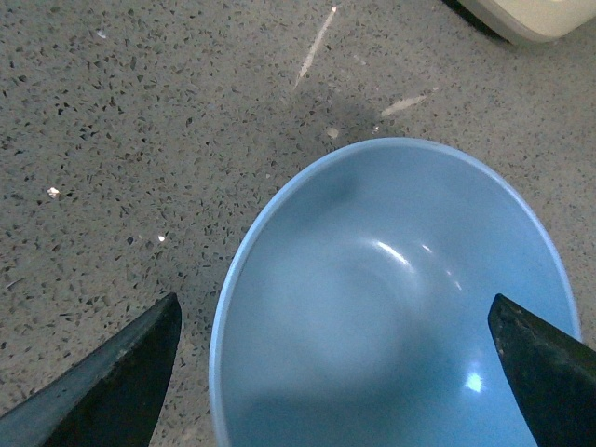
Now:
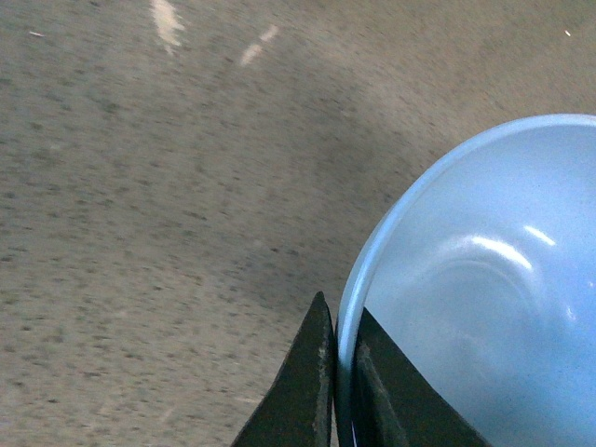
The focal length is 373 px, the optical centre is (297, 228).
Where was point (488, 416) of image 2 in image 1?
out of view
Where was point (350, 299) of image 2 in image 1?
moved
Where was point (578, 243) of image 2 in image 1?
out of view
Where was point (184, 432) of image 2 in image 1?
out of view
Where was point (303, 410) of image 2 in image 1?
on the gripper
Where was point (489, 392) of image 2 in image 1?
out of view
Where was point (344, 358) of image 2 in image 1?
on the gripper
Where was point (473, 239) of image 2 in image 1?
moved
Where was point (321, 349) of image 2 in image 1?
on the gripper
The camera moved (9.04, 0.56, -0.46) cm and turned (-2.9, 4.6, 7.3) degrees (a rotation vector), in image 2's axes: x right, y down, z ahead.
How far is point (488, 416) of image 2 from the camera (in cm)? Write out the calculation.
Same point in image 1: out of view, so can't triangulate
Depth ≈ 13.8 cm
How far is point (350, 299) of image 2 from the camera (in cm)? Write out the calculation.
Same point in image 1: it moved, so can't triangulate
Depth ≈ 8.2 cm
